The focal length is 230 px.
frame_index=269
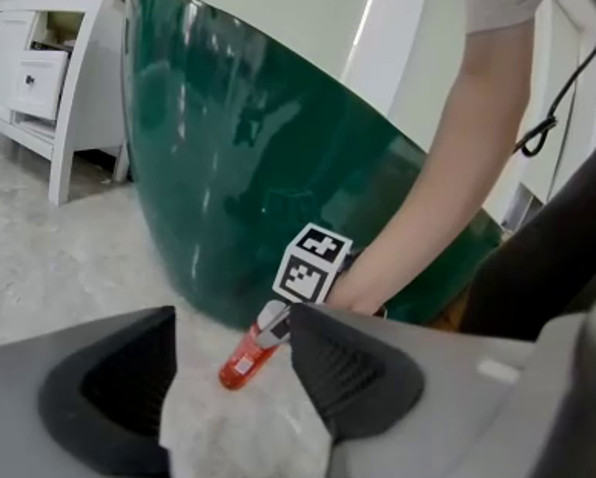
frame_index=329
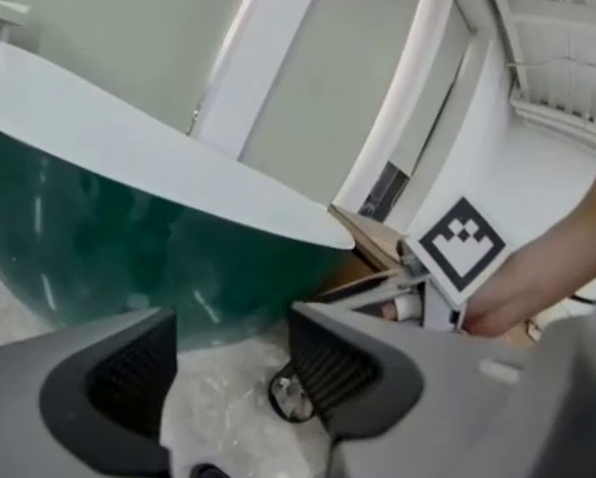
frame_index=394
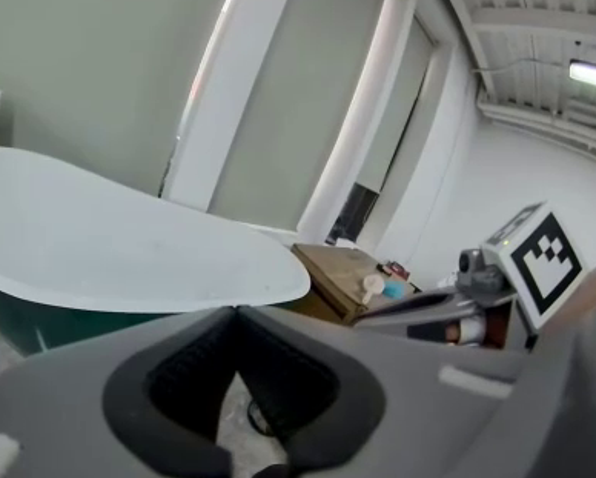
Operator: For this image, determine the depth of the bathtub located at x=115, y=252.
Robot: 75.0 cm
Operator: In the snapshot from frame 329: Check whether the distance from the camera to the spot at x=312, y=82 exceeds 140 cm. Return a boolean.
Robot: False
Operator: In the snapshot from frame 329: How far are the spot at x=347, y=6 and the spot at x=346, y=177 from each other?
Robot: 102.1 cm
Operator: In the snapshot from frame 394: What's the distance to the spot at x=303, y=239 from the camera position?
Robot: 168.0 cm
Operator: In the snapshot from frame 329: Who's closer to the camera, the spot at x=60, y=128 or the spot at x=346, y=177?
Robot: The spot at x=60, y=128
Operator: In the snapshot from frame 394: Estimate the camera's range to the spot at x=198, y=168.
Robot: 92.3 cm
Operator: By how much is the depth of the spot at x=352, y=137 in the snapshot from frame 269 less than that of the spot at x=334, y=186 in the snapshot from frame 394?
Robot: 120.5 cm
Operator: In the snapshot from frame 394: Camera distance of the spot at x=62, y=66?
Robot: 43.7 cm
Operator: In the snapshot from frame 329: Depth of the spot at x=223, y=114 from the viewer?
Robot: 80.4 cm
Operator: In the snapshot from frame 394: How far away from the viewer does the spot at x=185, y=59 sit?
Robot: 74.0 cm
